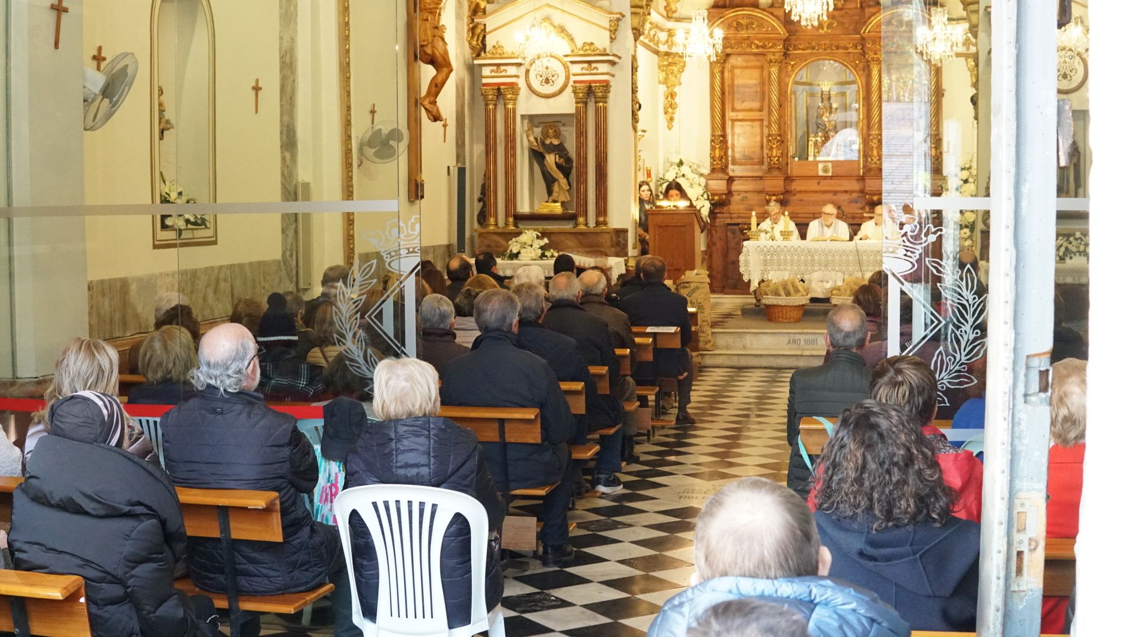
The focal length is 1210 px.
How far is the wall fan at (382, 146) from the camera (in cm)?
551.6
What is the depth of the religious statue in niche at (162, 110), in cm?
686.3
